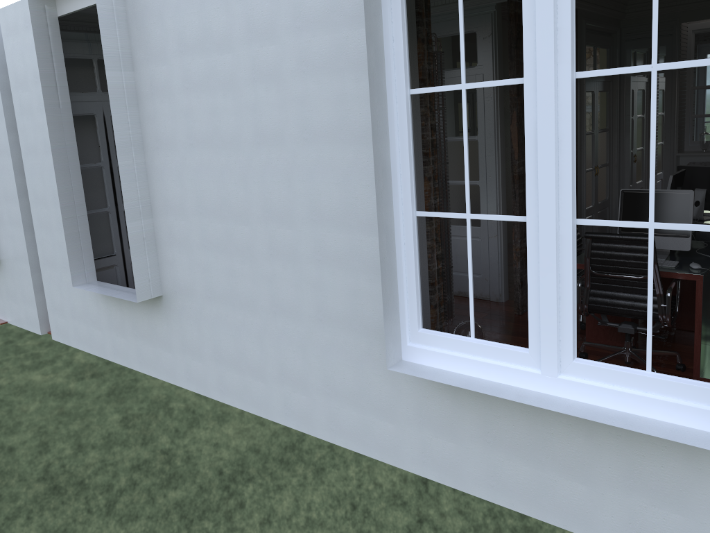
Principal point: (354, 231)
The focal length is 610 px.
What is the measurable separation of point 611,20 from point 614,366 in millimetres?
5832

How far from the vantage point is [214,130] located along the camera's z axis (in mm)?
3782

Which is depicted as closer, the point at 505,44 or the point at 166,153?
the point at 166,153

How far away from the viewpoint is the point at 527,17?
7.59ft

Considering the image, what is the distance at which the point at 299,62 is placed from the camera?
3.24 metres

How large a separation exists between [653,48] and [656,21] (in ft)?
0.29

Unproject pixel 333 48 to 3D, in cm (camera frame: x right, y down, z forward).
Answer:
(-11, -92, 308)

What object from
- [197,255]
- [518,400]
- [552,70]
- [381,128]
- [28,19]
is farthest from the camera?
[28,19]

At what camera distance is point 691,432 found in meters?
2.16

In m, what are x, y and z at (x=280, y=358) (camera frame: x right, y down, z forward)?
(-0.46, 0.78, 3.78)

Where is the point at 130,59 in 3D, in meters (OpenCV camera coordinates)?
(-1.53, -1.18, 4.18)

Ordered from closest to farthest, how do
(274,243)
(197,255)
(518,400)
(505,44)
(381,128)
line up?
(518,400), (381,128), (274,243), (197,255), (505,44)

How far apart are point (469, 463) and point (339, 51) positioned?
2.13 m

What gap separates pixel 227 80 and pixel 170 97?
0.58m

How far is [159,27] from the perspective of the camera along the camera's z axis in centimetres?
394

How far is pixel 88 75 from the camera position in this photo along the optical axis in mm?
5991

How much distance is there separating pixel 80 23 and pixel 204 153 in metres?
2.89

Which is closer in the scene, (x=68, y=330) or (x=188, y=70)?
(x=188, y=70)

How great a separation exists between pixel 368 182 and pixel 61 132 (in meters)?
2.95

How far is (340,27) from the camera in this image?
9.92 ft

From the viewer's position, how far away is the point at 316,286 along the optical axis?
3465mm

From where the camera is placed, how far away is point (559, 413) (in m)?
2.66

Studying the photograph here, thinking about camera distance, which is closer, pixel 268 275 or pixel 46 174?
pixel 268 275
